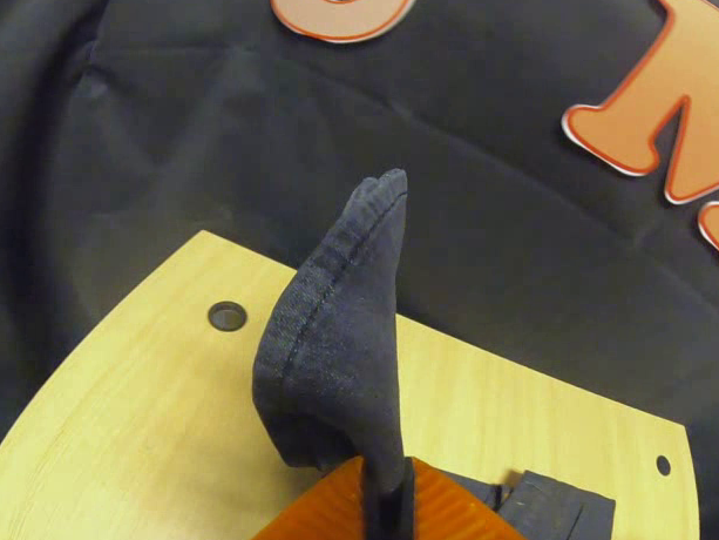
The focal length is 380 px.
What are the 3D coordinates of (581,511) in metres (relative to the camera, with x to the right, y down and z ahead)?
(0.290, 0.359, 0.333)

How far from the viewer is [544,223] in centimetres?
44.2

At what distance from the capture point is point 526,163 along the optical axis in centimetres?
41.1

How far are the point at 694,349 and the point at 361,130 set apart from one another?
0.670m

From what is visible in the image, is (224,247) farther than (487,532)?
Yes

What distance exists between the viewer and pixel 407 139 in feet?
1.503

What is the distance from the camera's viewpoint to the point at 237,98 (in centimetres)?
47.2

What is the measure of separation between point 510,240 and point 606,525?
49.9 cm

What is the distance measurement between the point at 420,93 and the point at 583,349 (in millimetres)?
509

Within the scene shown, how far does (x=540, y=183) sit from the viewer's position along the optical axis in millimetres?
417

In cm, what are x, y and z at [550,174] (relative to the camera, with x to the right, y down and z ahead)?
(23.0, -13.9, 40.5)

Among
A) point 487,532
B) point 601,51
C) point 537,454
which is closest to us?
point 487,532

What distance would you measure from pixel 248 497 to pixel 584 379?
0.594 meters

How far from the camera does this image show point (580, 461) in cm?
43.0

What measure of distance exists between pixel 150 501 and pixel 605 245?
2.062 ft

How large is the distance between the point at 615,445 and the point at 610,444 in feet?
0.044

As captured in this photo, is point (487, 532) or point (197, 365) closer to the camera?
point (487, 532)

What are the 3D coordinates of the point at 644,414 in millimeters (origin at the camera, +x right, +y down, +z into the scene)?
(577, 322, 544)

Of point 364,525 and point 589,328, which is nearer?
point 364,525

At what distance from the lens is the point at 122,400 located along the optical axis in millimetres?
334

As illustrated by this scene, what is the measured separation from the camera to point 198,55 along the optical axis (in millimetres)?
421

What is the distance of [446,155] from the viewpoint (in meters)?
0.451

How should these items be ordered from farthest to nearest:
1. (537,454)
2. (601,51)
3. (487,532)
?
(537,454) > (601,51) > (487,532)
